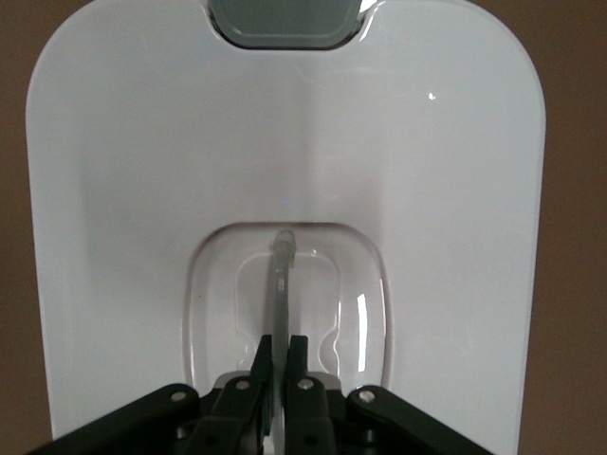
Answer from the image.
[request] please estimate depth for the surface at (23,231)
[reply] ~175 millimeters.
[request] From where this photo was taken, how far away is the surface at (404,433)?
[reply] ~94 millimeters.
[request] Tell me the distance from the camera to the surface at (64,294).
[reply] ~172 millimeters.
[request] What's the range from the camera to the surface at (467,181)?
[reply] ~165 millimeters.
